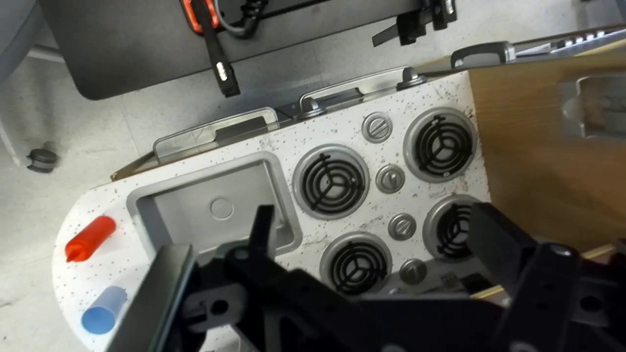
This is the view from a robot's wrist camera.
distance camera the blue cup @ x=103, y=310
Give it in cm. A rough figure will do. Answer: ~52 centimetres
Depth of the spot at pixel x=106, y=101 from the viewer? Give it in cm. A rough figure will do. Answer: ~104 centimetres
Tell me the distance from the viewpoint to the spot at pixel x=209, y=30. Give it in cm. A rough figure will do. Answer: ~38 centimetres
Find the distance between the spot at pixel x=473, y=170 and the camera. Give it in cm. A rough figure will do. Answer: ~64 centimetres
